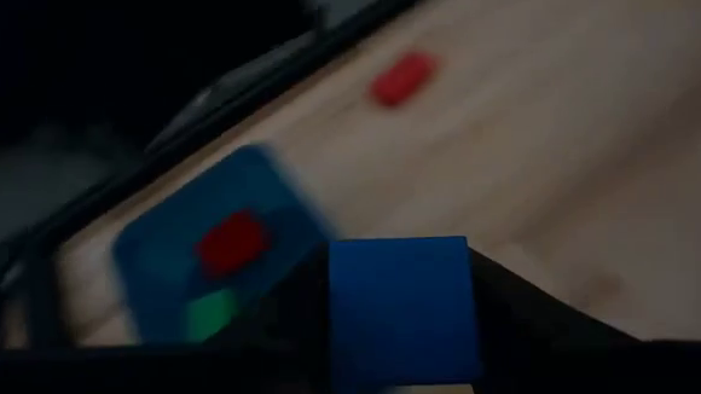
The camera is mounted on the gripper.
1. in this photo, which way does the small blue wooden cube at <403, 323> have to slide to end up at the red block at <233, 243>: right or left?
Left.
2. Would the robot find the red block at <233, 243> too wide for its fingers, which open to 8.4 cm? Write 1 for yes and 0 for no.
0
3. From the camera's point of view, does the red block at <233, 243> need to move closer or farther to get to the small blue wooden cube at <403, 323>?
Closer.
